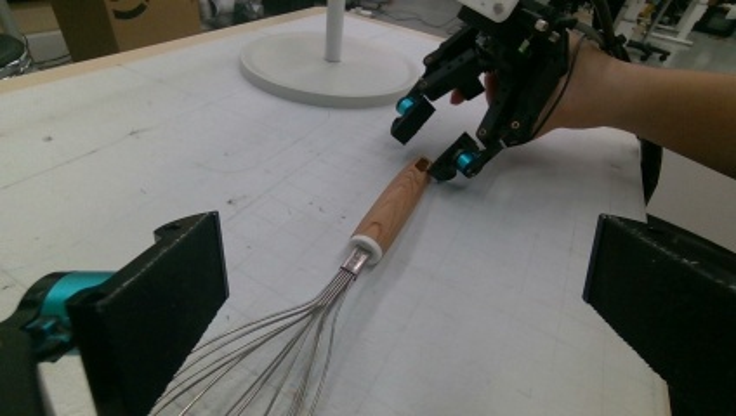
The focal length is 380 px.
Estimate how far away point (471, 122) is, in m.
0.396
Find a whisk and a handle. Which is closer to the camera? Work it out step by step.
Whisk: pixel (254, 371), depth ≈ 16.4 cm
Handle: pixel (379, 227), depth ≈ 21.7 cm
Comparison: 16.4 < 21.7
Answer: whisk
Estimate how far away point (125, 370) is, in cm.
5.7
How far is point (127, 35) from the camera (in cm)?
148.5
